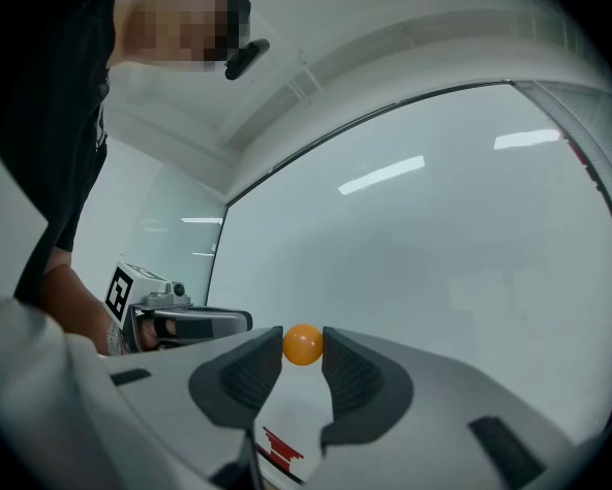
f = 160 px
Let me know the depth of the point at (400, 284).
7.9 inches.
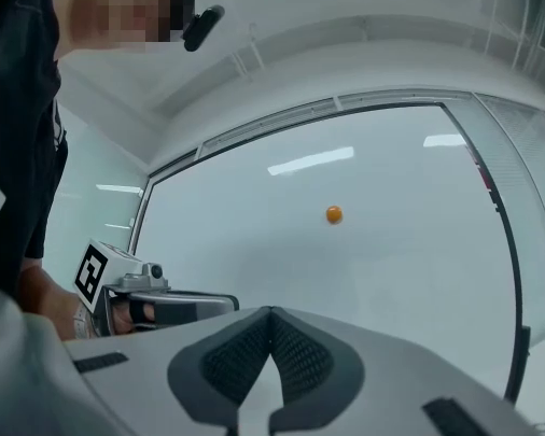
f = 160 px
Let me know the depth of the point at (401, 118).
12.9 inches.
